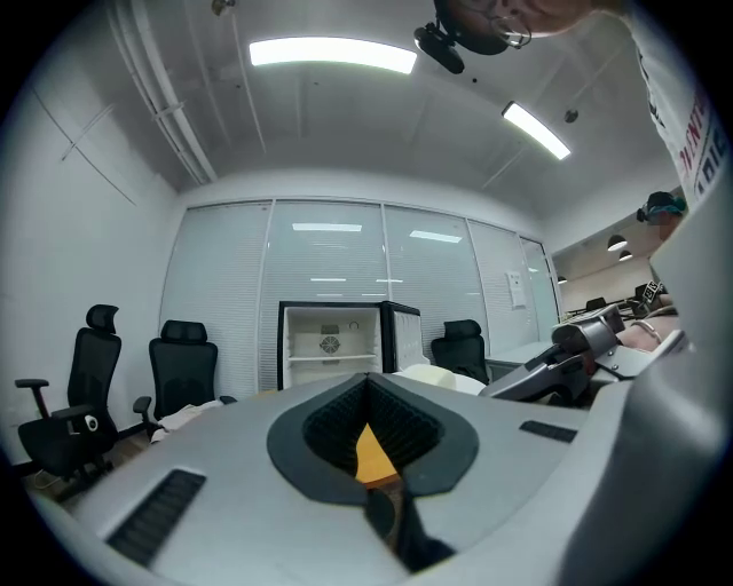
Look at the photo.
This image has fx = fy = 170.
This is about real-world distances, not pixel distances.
Please compute the straight-line distance between the spot at pixel x=269, y=276 and the spot at pixel x=283, y=164. Reply in plain English.
Going straight from the spot at pixel x=269, y=276 to the spot at pixel x=283, y=164 covers 1.39 m.

Of the spot at pixel x=369, y=380 and the spot at pixel x=359, y=223, which sits deeper in the scene? Reply in plain English.
From the camera's viewpoint, the farther of the spot at pixel x=369, y=380 and the spot at pixel x=359, y=223 is the spot at pixel x=359, y=223.

Find the depth of the spot at pixel x=324, y=223. Reply in plain English.
In camera coordinates, the spot at pixel x=324, y=223 has a depth of 1.49 m.

Identify the one closer to the camera: the spot at pixel x=498, y=339 or the spot at pixel x=458, y=221. Reply in plain English.
In the depth comparison of the spot at pixel x=498, y=339 and the spot at pixel x=458, y=221, the closer one is the spot at pixel x=498, y=339.

whether the spot at pixel x=269, y=276 is farther from the viewer than the spot at pixel x=283, y=164
Yes or no?
no

How far do you reckon the spot at pixel x=369, y=380 is from the spot at pixel x=324, y=223? Reply in plain English.
As the crow flies, the spot at pixel x=369, y=380 to the spot at pixel x=324, y=223 is 1.59 m.

